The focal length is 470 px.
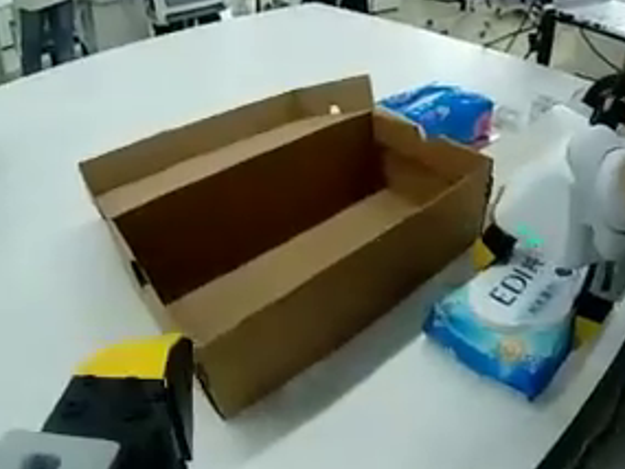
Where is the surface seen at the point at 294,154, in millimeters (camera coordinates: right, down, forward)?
(-17, -74, 429)

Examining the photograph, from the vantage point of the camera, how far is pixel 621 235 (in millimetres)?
177

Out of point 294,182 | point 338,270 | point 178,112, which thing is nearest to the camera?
point 338,270

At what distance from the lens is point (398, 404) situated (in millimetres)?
309

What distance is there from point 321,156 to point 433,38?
690mm

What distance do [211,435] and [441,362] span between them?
6.91 inches

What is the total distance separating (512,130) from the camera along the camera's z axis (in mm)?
594

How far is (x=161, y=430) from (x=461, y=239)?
35.9cm

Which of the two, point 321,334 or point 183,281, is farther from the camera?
point 183,281

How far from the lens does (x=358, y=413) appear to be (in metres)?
0.307

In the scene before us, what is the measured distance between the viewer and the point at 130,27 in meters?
2.808

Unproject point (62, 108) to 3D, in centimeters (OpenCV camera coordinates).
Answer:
(-47.8, -20.4, 75.4)

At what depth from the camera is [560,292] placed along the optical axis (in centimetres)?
29.1

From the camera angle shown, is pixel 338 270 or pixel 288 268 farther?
pixel 288 268

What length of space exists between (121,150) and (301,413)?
337 mm

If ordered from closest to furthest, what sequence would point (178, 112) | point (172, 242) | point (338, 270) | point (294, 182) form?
point (338, 270)
point (172, 242)
point (294, 182)
point (178, 112)

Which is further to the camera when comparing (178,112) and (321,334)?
(178,112)

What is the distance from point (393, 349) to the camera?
1.137 feet

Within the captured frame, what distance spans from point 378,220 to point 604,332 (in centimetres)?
24.4

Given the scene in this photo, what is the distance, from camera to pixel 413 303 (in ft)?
1.249

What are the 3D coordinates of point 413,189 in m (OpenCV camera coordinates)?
(0.105, -0.046, 0.475)

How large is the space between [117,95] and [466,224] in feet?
2.235

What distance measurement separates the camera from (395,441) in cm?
28.7
